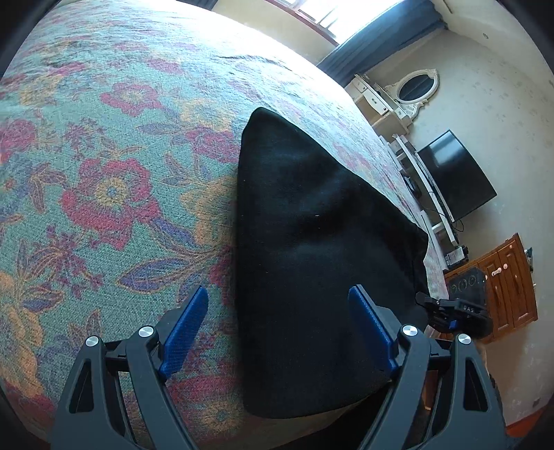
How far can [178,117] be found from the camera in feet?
0.585

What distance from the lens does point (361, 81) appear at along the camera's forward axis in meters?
2.184

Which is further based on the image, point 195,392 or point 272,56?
point 272,56

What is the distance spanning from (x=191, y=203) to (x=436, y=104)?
290.2 cm

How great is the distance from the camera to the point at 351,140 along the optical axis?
571 millimetres

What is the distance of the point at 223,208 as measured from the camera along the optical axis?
159mm

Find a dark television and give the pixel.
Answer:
(457, 177)

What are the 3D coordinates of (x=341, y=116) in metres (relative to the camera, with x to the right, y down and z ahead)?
(0.236, -0.418, 0.671)

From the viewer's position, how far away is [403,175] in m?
1.703

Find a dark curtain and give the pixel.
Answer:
(374,45)

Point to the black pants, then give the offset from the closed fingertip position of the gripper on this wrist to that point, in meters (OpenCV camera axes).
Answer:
(312, 249), offset (0.029, -0.019, 0.043)

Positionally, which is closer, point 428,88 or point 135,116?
point 135,116

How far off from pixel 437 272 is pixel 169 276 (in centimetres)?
81.7

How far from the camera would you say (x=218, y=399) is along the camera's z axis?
91 mm

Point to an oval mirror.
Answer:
(416, 87)

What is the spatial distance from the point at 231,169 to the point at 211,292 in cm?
11.4

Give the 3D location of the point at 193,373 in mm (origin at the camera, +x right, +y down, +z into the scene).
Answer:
(-47, 80, 92)

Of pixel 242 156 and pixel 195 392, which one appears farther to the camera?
pixel 242 156

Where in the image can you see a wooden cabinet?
(509, 280)

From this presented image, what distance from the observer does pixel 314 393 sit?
110mm

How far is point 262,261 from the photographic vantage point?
0.142 metres

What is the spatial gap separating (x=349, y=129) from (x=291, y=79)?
10.30 inches
